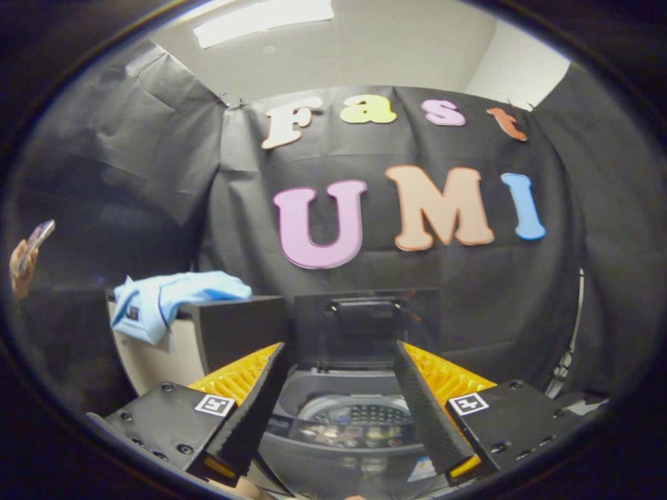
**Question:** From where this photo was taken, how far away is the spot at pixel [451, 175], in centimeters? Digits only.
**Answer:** 62.3

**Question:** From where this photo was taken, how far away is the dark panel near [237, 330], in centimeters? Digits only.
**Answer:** 31.2

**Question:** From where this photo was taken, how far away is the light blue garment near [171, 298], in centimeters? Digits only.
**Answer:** 23.1

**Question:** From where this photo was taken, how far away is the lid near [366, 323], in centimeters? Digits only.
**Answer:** 48.5

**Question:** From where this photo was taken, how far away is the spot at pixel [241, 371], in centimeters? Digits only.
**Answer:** 9.9

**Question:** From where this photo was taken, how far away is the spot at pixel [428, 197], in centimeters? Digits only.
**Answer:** 61.5

